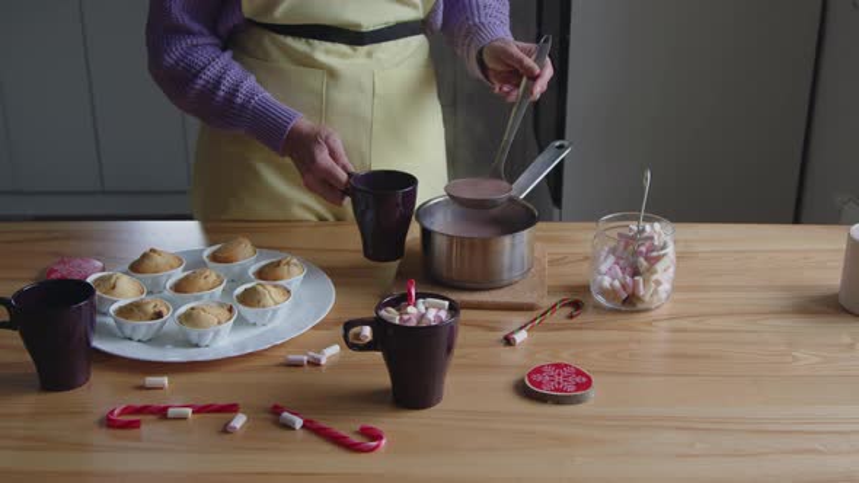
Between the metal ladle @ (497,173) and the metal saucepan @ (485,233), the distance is ten centimetres.
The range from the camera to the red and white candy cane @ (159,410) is one hundred seventy-four centimetres.
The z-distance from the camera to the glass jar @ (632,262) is two hundred centimetres.
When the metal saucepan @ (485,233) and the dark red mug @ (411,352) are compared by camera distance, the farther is the metal saucepan.
